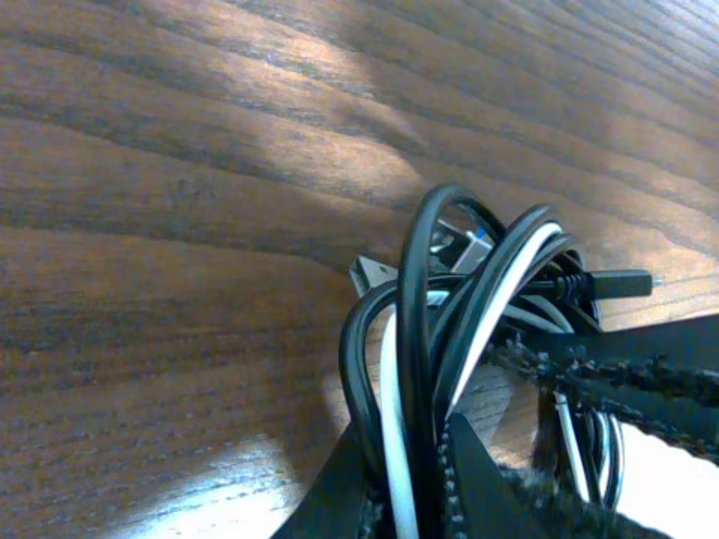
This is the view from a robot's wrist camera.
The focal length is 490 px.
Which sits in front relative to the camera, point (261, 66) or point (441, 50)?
point (261, 66)
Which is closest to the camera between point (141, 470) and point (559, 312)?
point (141, 470)
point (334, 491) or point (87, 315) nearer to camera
point (334, 491)
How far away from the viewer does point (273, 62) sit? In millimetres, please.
103 millimetres
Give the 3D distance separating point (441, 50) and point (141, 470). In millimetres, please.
116 millimetres
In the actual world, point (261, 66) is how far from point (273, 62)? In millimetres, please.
3 millimetres
